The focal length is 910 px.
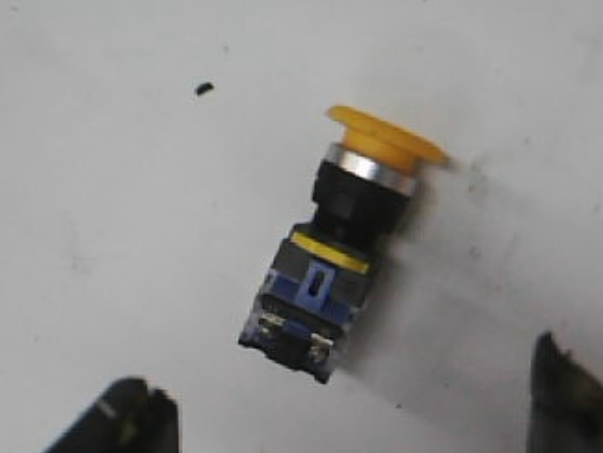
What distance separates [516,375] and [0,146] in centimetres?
18.5

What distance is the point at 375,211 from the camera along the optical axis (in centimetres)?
26.3

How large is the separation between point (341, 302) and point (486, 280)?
57mm

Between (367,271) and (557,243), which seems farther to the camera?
(557,243)

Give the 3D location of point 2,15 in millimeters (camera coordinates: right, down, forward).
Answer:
(-99, -70, 307)

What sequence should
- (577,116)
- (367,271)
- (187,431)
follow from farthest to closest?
1. (187,431)
2. (577,116)
3. (367,271)

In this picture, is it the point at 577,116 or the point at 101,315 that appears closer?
the point at 577,116

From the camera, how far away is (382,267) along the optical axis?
297 mm

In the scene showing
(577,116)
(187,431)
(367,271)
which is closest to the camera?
(367,271)

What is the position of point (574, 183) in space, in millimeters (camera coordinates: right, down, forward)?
(86, -14, 287)

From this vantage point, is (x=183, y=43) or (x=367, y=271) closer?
(x=367, y=271)

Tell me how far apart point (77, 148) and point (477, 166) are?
132mm

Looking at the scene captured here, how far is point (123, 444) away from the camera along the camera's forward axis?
0.313ft

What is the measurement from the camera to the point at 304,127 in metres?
0.30

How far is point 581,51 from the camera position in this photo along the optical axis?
284 millimetres

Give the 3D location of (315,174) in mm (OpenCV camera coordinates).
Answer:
(5, -17, 298)

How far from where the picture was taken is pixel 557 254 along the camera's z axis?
289 millimetres

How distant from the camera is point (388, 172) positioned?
0.26 m

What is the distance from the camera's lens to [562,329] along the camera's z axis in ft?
0.95

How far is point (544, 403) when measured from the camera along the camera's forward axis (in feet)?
0.35

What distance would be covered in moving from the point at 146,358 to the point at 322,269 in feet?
0.26

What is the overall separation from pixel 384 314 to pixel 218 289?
55 mm

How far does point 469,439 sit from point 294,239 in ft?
0.30
